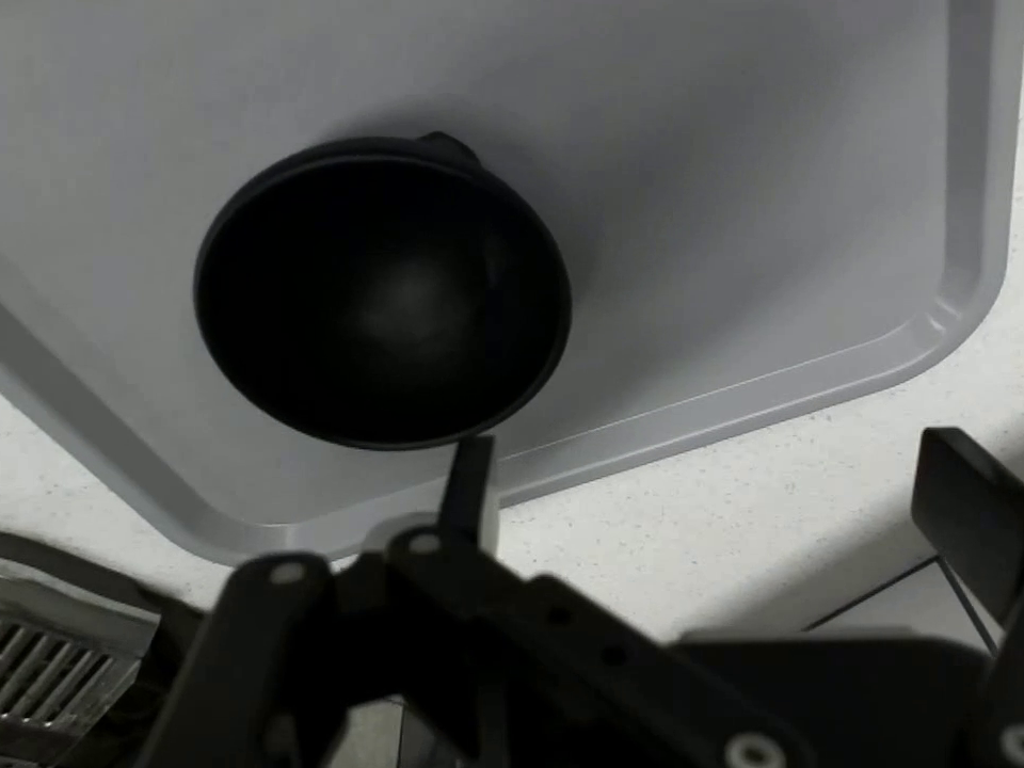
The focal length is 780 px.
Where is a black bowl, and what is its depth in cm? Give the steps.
Location: (383, 298)
Endpoints: (201, 336), (560, 254)
Size in the image = sqrt((560 - 201)^2 + (336 - 254)^2) = 368 px
Real size ≈ 12.0 cm
Distance from the camera = focal length * real size / size in the image = 780 * 12.0 / 368 = 25.4 cm
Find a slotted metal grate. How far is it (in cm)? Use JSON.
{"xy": [46, 683], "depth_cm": 41.1}
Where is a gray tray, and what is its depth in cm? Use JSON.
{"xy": [755, 202], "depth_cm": 32.1}
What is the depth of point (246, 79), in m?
0.265
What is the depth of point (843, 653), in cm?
9.1
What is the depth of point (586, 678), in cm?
7.9
